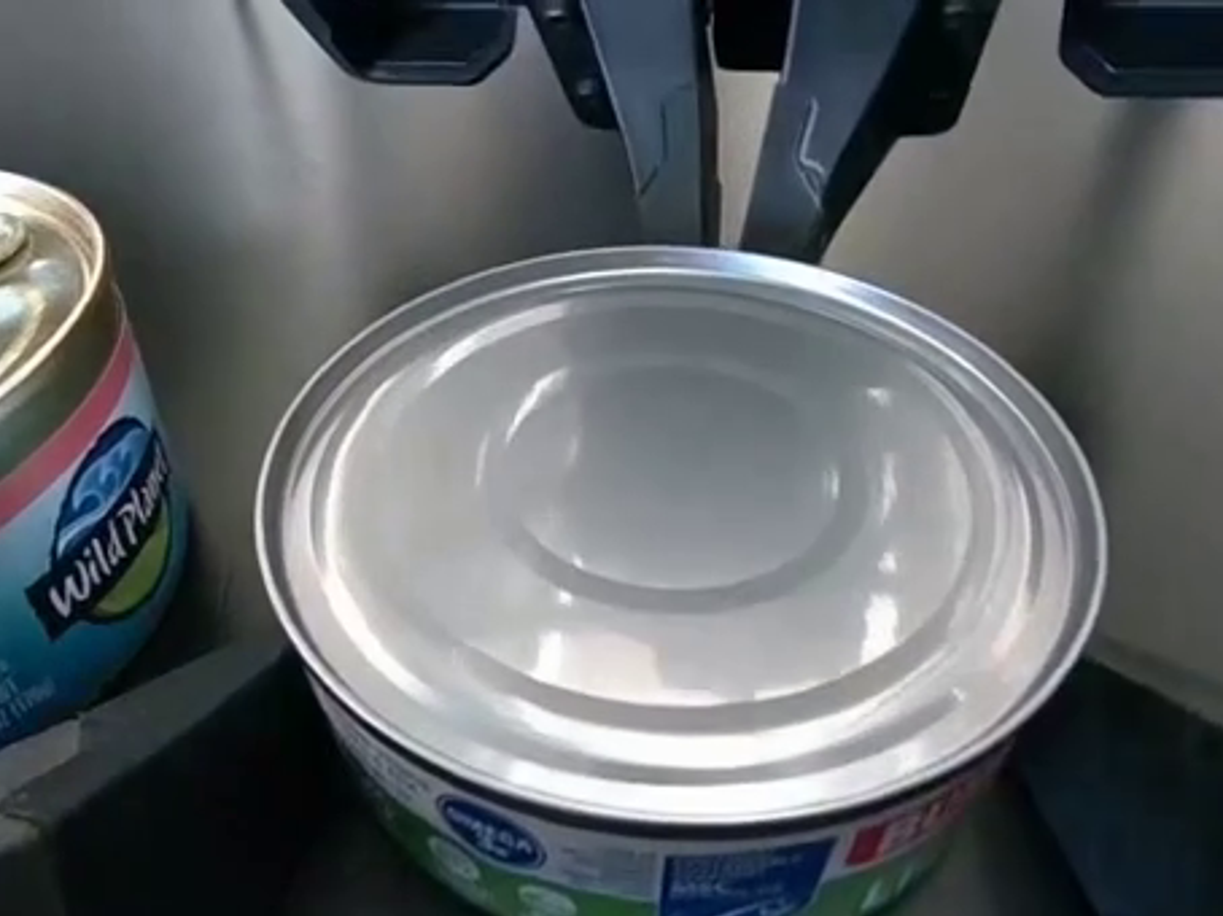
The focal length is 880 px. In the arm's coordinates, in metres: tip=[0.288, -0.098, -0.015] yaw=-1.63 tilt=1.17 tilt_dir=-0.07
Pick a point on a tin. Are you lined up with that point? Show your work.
Tin: at (680, 513)
Spot straight below the gripper: (670, 645)
Gap right in the picture ≈ -0.002 m
Gap up in the picture ≈ -0.005 m, ignoring height (the point only appears above the landing spot because of the viewpoint)
Picture right, in the arm's axes = (cos(yaw), sin(yaw)) = (cos(-1.63), sin(-1.63)) = (-0.059, -0.998)
Picture up, in the arm's axes = (-sin(yaw), cos(yaw)) = (0.998, -0.059)
Move = gap right × picture right + gap up × picture up = -0.002 × (-0.059, -0.998) + (-0.005) × (0.998, -0.059) = (-0.005, 0.002) m
Target = tip + move = (0.288, -0.098) + (-0.005, 0.002) = (0.283, -0.096) m
Length of the move = √((-0.005)² + 0.002²) = 0.005 m
Lined up (within 0.02 m)? 0.005 < 0.02, so yes
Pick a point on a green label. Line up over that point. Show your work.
Green label: at (639, 898)
Spot straight below the gripper: (670, 645)
Gap right in the picture ≈ -0.006 m
Gap up in the picture ≈ -0.036 m
Picture right, in the arm's axes = (cos(yaw), sin(yaw)) = (cos(-1.63), sin(-1.63)) = (-0.059, -0.998)
Picture up, in the arm's axes = (-sin(yaw), cos(yaw)) = (0.998, -0.059)
Move = gap right × picture right + gap up × picture up = -0.006 × (-0.059, -0.998) + (-0.036) × (0.998, -0.059) = (-0.036, 0.008) m
Target = tip + move = (0.288, -0.098) + (-0.036, 0.008) = (0.252, -0.090) m
Length of the move = √((-0.036)² + 0.008²) = 0.037 m
Lined up already (within 0.02 m)? 0.037 ≥ 0.02, so no
